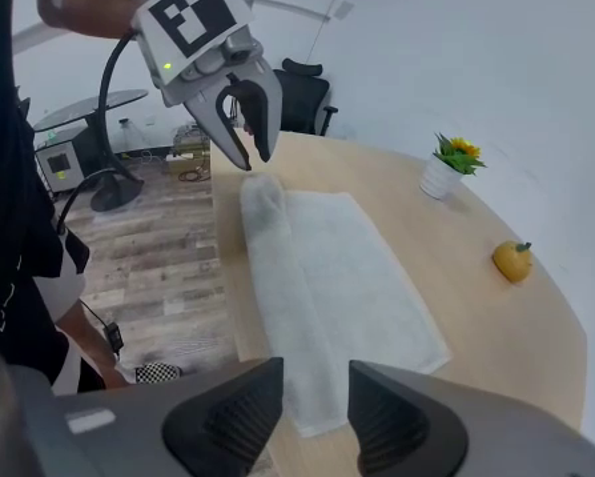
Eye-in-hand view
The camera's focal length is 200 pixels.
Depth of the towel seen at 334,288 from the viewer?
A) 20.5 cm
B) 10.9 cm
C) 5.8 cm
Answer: A
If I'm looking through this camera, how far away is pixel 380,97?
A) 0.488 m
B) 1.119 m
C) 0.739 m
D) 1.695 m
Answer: B
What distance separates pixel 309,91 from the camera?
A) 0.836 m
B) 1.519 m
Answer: B
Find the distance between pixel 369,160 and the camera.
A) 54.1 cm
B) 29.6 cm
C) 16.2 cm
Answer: A
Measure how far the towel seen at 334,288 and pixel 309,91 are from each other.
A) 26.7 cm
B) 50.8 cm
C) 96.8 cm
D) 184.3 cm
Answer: D
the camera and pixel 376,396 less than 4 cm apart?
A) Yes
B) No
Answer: B
